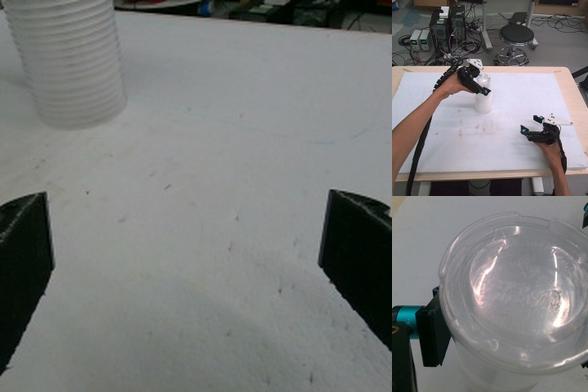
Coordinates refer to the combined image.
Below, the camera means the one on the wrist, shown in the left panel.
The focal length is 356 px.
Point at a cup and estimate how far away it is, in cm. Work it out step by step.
Location: (67, 67)
Endpoints: (23, 67), (121, 50)
Size in the image = sqrt((121 - 23)**2 + (67 - 50)**2) = 99 px
Physical size ~ 6.9 cm
Distance = focal length * physical size / size in the image = 356 * 6.9 / 99 = 24.8 cm
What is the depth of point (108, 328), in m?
0.14
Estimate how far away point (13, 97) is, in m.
0.31
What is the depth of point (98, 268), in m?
0.16
